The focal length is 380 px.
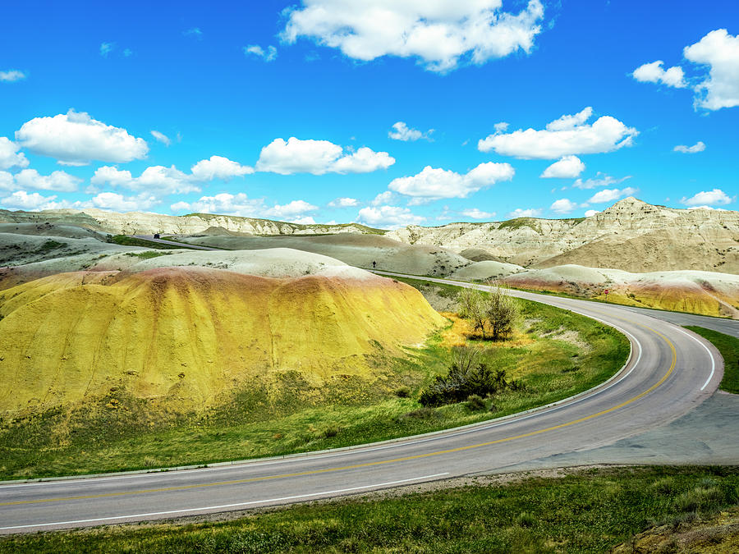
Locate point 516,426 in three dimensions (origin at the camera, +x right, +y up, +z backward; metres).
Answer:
(8.90, -9.03, -23.23)

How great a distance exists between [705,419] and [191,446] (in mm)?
31268

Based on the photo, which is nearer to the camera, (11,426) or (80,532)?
(80,532)

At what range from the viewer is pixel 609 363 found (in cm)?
3475

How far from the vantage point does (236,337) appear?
120 feet

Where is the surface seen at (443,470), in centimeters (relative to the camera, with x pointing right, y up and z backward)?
(355, -925, -1836)

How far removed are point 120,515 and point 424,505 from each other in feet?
42.4

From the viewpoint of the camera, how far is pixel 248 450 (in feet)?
79.8

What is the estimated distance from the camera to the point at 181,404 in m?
30.1

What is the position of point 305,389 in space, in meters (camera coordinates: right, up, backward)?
(-5.60, -9.91, -33.88)

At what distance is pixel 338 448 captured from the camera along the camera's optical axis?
2244 centimetres

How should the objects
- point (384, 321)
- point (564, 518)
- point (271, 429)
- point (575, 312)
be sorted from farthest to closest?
point (575, 312) → point (384, 321) → point (271, 429) → point (564, 518)

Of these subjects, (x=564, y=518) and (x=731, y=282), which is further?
(x=731, y=282)

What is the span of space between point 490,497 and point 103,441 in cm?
2548

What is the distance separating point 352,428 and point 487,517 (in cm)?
1384

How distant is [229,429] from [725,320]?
5838 cm

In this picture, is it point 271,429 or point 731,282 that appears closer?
point 271,429

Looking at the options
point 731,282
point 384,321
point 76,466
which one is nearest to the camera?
point 76,466

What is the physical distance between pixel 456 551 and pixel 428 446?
9827mm

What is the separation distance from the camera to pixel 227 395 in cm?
3180

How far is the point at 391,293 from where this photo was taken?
51312mm

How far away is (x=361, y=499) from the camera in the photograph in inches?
636

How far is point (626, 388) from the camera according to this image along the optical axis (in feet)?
92.4
